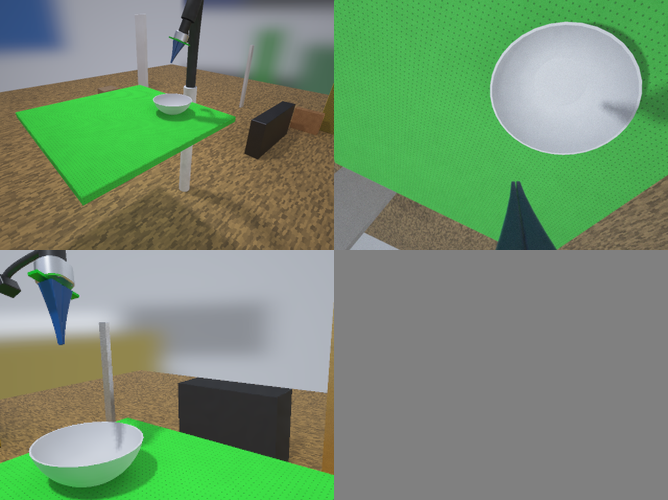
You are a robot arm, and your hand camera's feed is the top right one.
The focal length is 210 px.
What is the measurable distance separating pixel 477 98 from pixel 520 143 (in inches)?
4.97

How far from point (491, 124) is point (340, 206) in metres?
1.560

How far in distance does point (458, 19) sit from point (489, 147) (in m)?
0.255

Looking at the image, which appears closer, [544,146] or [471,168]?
[544,146]

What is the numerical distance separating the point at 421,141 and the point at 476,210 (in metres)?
0.271

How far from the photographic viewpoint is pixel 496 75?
0.960 ft

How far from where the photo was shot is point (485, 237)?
2.587 m

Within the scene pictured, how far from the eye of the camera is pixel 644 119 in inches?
12.94

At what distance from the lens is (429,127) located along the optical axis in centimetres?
47.3

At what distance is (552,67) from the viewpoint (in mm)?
319

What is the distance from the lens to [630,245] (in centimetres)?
189.2

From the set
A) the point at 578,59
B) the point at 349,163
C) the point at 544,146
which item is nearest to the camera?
the point at 578,59

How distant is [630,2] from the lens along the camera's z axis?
25.4 centimetres

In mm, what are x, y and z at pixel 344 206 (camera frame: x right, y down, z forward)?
(-1075, 562, 1406)

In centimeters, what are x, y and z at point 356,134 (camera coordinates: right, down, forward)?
(-40.0, 2.8, 57.0)

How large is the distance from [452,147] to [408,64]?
0.663 feet

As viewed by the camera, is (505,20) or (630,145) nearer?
(505,20)

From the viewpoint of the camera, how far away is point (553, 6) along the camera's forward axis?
27.8cm

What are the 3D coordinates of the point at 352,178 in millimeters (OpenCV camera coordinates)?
(-1127, 408, 1557)

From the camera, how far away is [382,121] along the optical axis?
50.7cm

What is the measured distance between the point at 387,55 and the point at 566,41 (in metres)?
0.327

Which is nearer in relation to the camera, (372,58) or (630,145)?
(630,145)

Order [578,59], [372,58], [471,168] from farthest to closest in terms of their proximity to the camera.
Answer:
1. [471,168]
2. [372,58]
3. [578,59]
